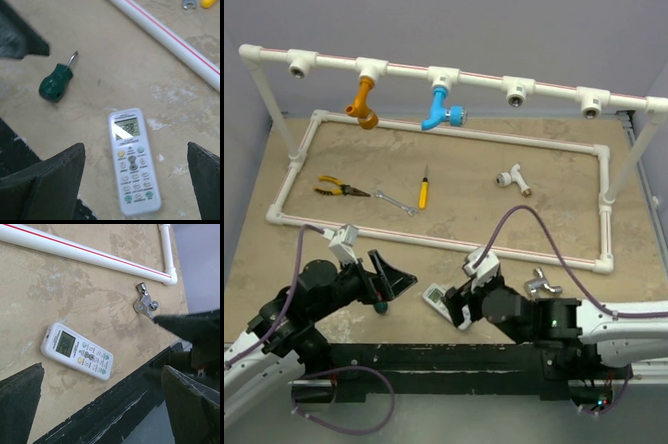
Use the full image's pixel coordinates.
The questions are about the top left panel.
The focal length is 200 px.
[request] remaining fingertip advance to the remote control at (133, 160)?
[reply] 44 mm
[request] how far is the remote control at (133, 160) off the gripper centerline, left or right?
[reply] 5 mm to the left
